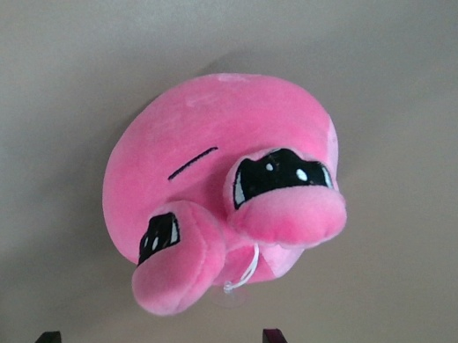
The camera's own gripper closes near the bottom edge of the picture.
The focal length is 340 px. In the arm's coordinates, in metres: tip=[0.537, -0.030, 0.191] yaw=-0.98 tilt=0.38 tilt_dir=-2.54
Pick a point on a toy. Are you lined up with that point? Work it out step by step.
Toy: pixel (221, 185)
Spot straight below the gripper: (170, 179)
Offset right in the picture ≈ 0.031 m
Offset up in the picture ≈ 0.057 m
Picture right, in the arm's axes = (cos(yaw), sin(yaw)) = (cos(-0.98), sin(-0.98)) = (0.557, -0.830)
Picture up, in the arm's axes = (-sin(yaw), cos(yaw)) = (0.830, 0.557)
Move = offset right × picture right + offset up × picture up = 0.031 × (0.557, -0.830) + 0.057 × (0.830, 0.557) = (0.065, 0.006) m
Target = tip + move = (0.537, -0.030) + (0.065, 0.006) = (0.602, -0.024) m
Length of the move = √(0.065² + 0.006²) = 0.065 m
Lined up (within 0.02 m)? 0.065 ≥ 0.02, so no
